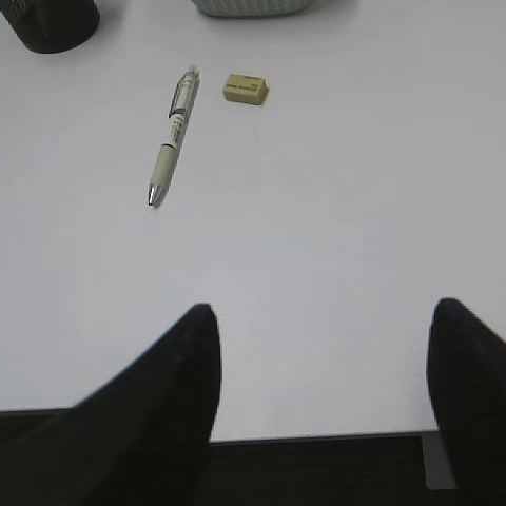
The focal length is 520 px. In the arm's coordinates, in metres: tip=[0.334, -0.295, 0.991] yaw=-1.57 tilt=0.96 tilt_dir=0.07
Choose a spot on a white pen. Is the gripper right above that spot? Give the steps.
White pen: at (187, 86)
Spot straight below the gripper: (359, 456)
Gap right in the picture ≈ -0.132 m
Gap up in the picture ≈ 0.296 m
Picture right, in the arm's axes = (cos(yaw), sin(yaw)) = (cos(-1.57), sin(-1.57)) = (0.001, -1.000)
Picture up, in the arm's axes = (-sin(yaw), cos(yaw)) = (1.000, 0.001)
Move = gap right · picture right + gap up · picture up = -0.132 · (0.001, -1.000) + 0.296 · (1.000, 0.001) = (0.296, 0.132) m
New position = tip + move = (0.334, -0.295) + (0.296, 0.132) = (0.630, -0.163) m
Length of the move = √(0.296² + 0.132²) = 0.324 m
Lined up (within 0.02 m)? 0.324 ≥ 0.02, so no
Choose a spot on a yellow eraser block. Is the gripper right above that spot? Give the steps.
Yellow eraser block: at (242, 89)
Spot straight below the gripper: (359, 456)
Gap right in the picture ≈ -0.083 m
Gap up in the picture ≈ 0.284 m
Picture right, in the arm's axes = (cos(yaw), sin(yaw)) = (cos(-1.57), sin(-1.57)) = (0.001, -1.000)
Picture up, in the arm's axes = (-sin(yaw), cos(yaw)) = (1.000, 0.001)
Move = gap right · picture right + gap up · picture up = -0.083 · (0.001, -1.000) + 0.284 · (1.000, 0.001) = (0.284, 0.083) m
New position = tip + move = (0.334, -0.295) + (0.284, 0.083) = (0.618, -0.212) m
Length of the move = √(0.284² + 0.083²) = 0.296 m
Lined up (within 0.02 m)? 0.296 ≥ 0.02, so no
